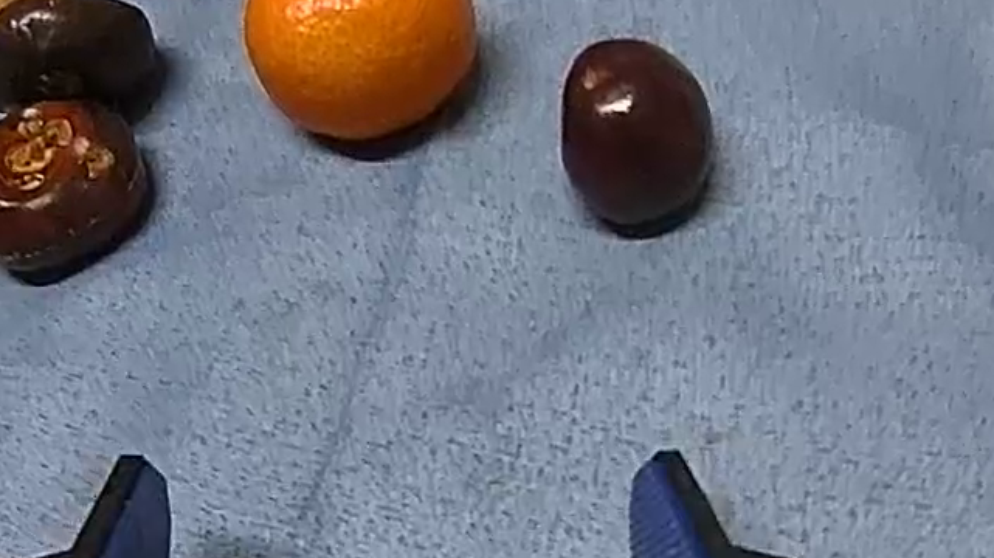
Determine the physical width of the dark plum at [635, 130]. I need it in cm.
roughly 2.6 centimeters

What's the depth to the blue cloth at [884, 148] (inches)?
Depth: 6.2 inches.

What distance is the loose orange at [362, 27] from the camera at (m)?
About 0.171 meters from the camera.

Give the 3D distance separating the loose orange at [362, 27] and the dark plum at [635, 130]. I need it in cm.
Roughly 5.3 centimeters.

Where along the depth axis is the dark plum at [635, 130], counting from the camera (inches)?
Estimated at 5.9 inches.

